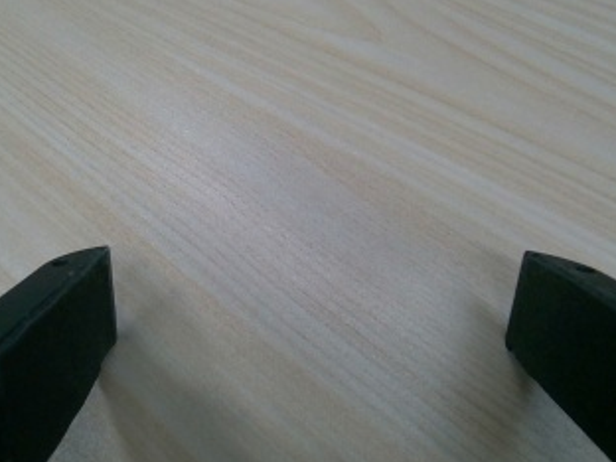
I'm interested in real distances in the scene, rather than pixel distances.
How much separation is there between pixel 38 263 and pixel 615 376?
0.118 metres

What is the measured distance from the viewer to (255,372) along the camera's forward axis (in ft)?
0.310

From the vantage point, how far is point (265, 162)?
0.121 meters

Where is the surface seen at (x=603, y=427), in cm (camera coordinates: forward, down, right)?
(6.9, 3.0, 4.4)

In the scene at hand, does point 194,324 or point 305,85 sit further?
point 305,85

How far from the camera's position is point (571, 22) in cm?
16.0

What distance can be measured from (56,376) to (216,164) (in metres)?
0.073

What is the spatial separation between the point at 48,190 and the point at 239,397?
76 millimetres

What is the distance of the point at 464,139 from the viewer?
5.16 inches

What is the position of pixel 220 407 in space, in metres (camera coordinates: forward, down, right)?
(0.090, 0.038, -0.019)

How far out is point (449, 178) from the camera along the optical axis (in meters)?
0.124

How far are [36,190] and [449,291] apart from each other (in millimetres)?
112

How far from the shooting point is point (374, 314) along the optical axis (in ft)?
0.339

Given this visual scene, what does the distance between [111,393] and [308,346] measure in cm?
4.5

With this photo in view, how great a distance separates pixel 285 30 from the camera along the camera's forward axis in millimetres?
149

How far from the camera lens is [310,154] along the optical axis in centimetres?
12.4

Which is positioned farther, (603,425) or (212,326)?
(212,326)

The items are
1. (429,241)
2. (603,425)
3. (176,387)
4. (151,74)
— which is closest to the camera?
(603,425)

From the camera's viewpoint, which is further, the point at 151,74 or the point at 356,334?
the point at 151,74

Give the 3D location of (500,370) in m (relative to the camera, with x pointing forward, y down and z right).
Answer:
(0.100, 0.031, 0.043)

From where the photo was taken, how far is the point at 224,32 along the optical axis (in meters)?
0.146

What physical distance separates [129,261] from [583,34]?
0.550 ft

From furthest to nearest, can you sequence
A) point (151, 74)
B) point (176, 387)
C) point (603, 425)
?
1. point (151, 74)
2. point (176, 387)
3. point (603, 425)
